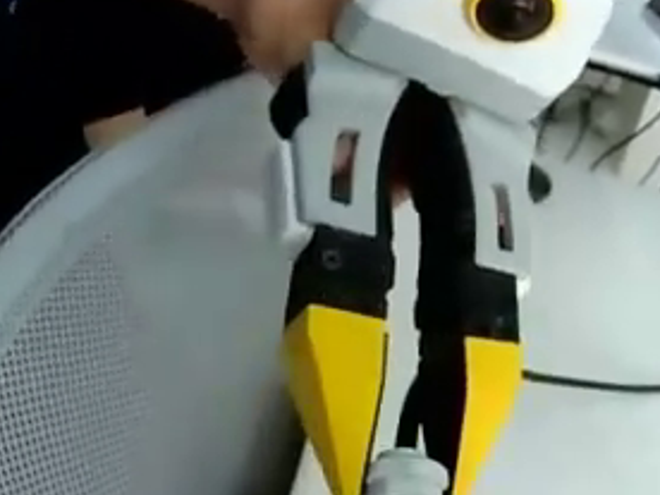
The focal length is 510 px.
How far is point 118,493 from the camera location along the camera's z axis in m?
0.217

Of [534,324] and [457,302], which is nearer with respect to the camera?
[457,302]

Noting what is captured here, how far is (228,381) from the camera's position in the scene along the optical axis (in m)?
0.295

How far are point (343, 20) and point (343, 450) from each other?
0.123m

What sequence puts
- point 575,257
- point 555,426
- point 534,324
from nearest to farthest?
point 555,426 → point 534,324 → point 575,257

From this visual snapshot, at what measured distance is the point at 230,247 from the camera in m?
0.311

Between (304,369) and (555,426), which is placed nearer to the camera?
(304,369)

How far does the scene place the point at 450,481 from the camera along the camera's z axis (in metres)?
0.121

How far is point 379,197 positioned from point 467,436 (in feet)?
0.231

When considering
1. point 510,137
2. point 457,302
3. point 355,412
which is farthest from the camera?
point 510,137

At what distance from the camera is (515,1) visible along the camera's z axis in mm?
121

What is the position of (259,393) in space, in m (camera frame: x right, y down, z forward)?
(-0.046, 0.092, 0.312)

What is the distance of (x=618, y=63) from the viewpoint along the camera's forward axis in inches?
18.25

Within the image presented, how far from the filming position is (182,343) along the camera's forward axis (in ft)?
0.901

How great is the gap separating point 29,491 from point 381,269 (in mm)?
180

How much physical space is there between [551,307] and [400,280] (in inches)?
4.93

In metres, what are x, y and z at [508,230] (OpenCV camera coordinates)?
(0.056, -0.006, 0.153)

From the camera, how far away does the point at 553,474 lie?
0.270 meters

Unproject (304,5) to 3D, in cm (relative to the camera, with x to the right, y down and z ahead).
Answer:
(-1.2, -9.7, 18.7)

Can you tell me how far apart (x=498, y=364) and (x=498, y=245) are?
0.039 metres

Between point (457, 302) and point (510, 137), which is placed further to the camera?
point (510, 137)

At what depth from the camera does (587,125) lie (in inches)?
86.32

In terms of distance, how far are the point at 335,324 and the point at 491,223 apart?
6.2cm
